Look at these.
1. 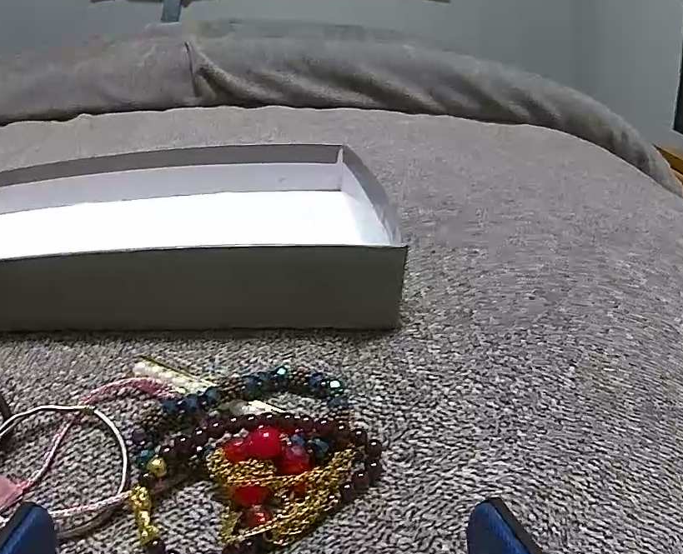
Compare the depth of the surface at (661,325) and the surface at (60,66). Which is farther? surface at (60,66)
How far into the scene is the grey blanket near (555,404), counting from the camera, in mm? 179
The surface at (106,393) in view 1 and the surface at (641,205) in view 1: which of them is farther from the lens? surface at (641,205) in view 1
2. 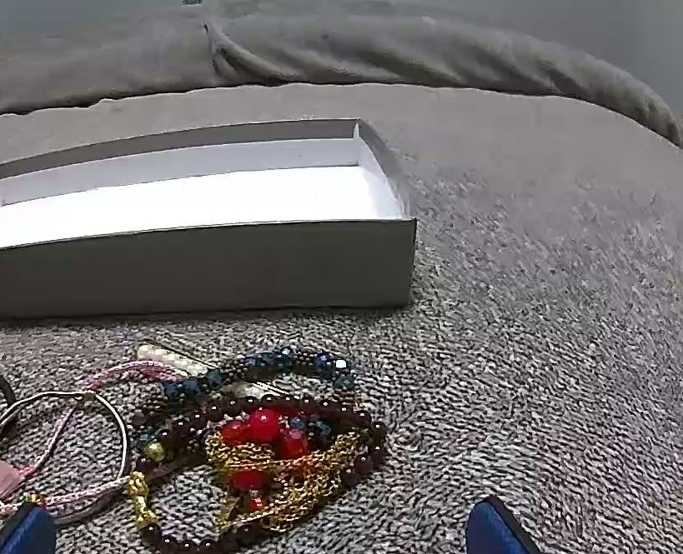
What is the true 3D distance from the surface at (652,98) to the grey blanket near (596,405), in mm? 785
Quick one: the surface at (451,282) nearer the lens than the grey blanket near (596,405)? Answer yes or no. no
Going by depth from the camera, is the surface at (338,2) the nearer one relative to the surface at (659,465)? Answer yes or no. no
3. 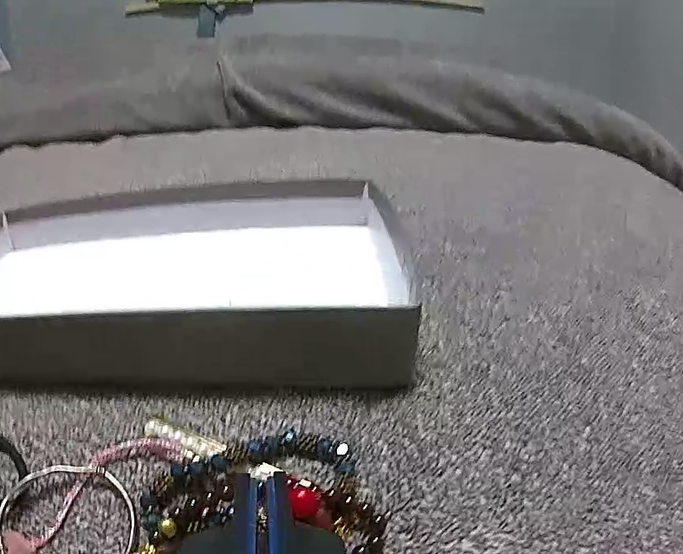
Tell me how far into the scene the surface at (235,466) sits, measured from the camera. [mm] 162
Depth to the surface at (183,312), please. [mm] 183
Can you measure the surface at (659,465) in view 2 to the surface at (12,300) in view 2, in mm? 259
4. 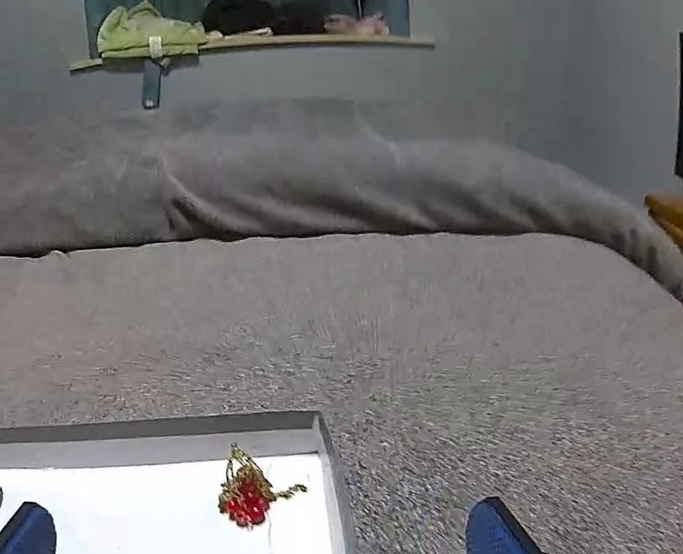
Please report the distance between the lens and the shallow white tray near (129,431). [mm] 298
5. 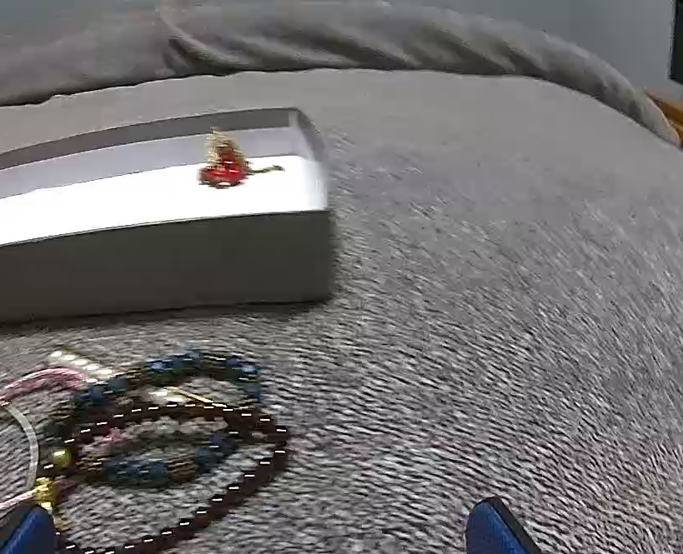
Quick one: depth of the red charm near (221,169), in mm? 303
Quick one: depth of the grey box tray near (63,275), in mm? 172
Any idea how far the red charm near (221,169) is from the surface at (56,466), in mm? 215
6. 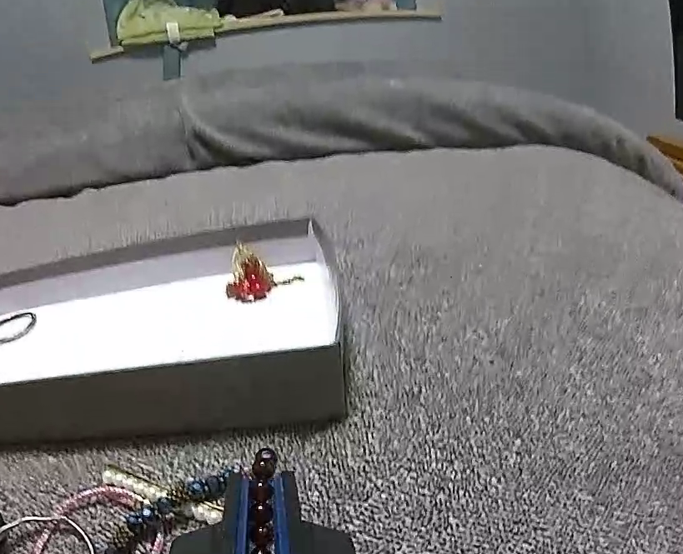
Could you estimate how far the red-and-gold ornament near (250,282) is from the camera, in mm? 335
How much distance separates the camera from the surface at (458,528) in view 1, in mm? 135
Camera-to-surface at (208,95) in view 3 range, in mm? 796
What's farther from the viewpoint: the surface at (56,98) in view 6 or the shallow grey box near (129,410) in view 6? surface at (56,98) in view 6
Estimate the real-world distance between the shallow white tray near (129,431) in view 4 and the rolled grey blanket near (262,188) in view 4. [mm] 493
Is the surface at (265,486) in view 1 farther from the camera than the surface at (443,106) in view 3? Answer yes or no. no
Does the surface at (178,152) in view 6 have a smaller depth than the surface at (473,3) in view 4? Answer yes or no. yes
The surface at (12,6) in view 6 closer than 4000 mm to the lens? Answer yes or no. yes
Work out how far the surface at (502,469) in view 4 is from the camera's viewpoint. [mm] 302
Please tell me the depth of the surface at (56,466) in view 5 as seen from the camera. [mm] 125
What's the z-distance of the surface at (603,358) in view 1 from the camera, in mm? 204
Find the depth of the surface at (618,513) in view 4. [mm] 255
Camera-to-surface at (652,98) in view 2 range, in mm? 708
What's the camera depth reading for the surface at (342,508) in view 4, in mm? 244
